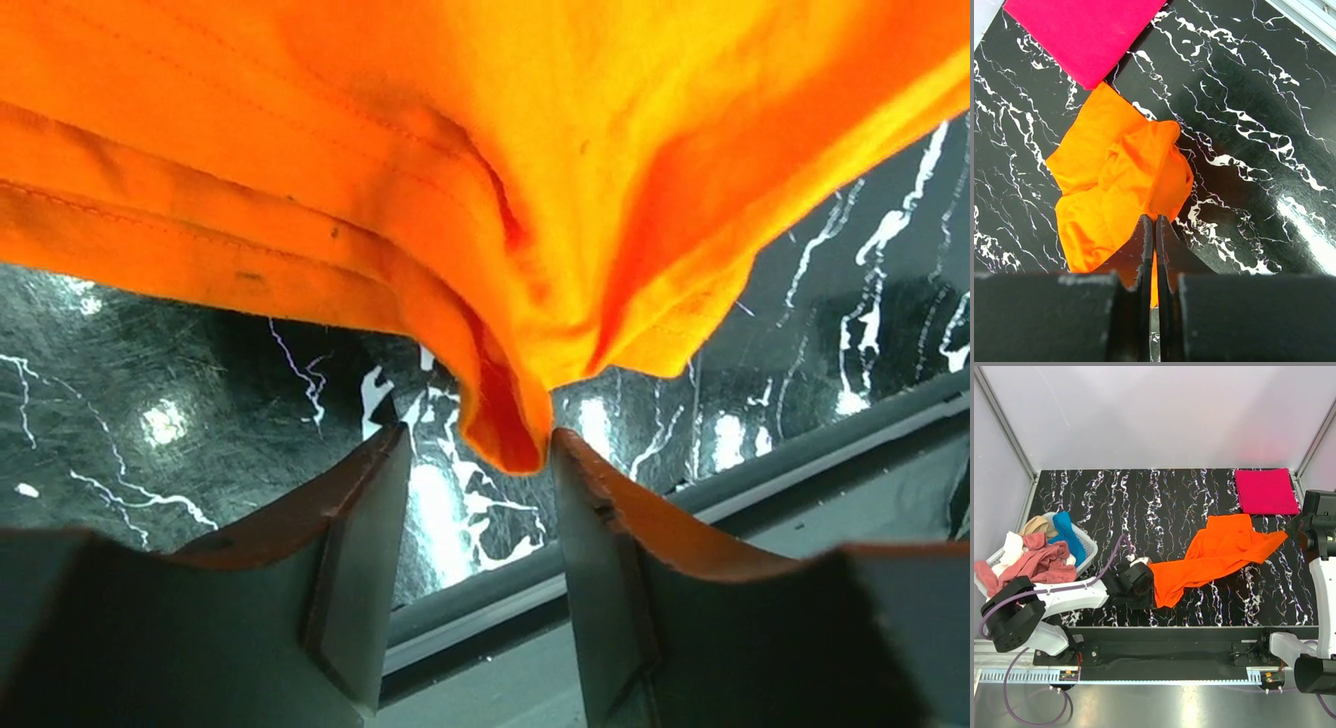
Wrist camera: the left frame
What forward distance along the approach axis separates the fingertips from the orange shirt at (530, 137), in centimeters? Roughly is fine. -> 2 cm.
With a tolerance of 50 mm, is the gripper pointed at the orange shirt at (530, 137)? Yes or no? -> No.
